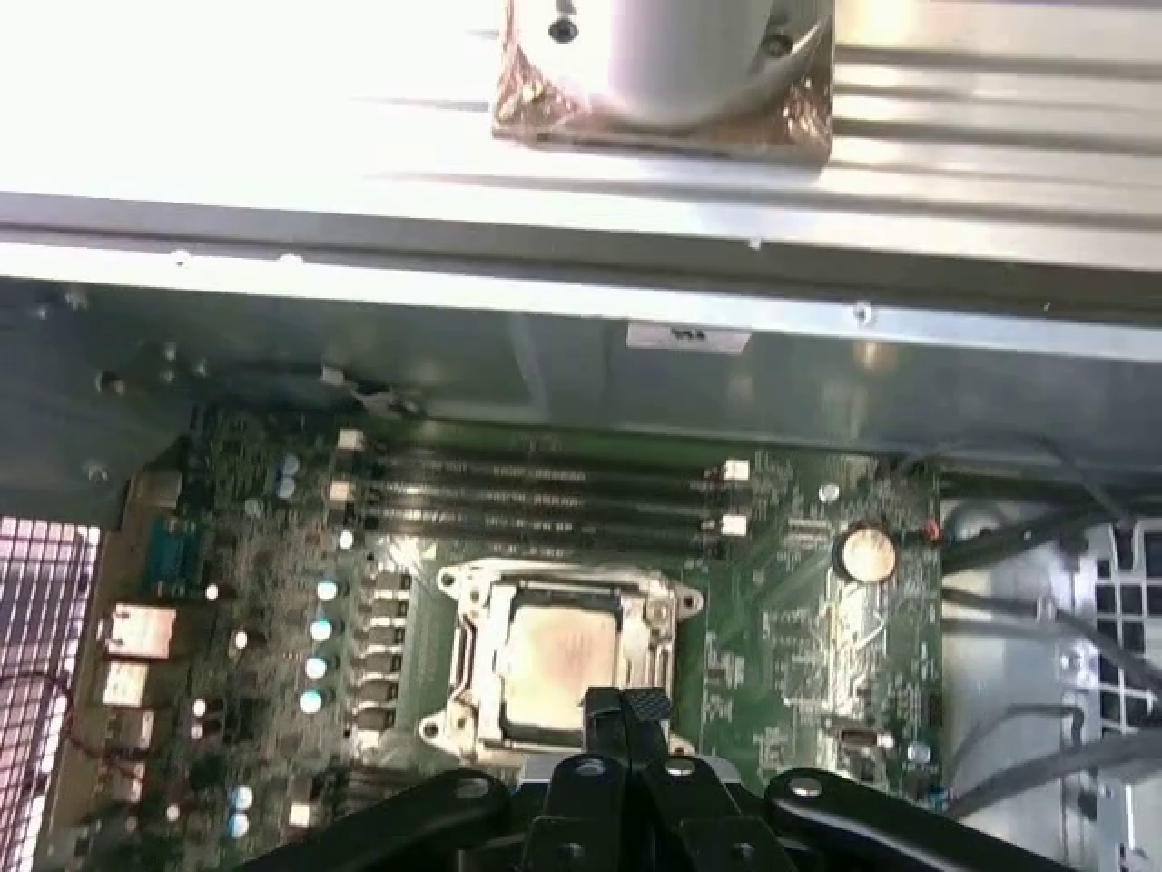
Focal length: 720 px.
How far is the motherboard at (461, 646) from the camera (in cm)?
26.6
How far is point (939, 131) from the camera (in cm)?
34.3
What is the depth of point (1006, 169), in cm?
33.8
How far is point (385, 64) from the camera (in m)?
0.349
